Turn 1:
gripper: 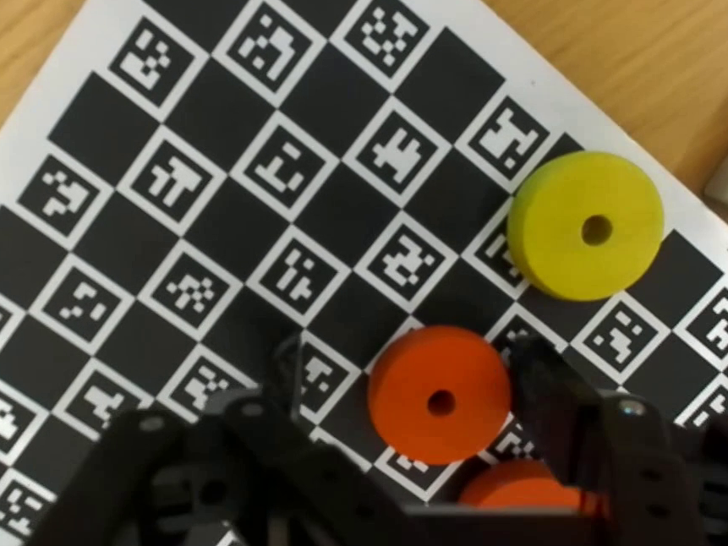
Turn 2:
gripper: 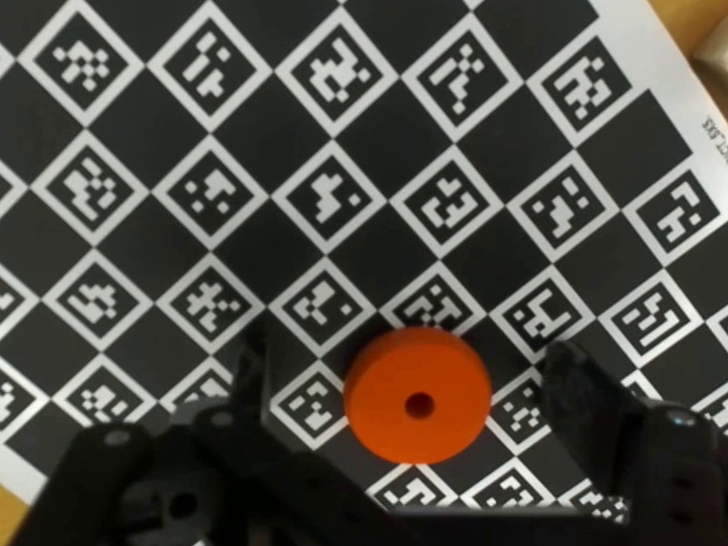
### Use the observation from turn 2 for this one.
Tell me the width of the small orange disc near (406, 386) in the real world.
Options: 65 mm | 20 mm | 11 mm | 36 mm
36 mm

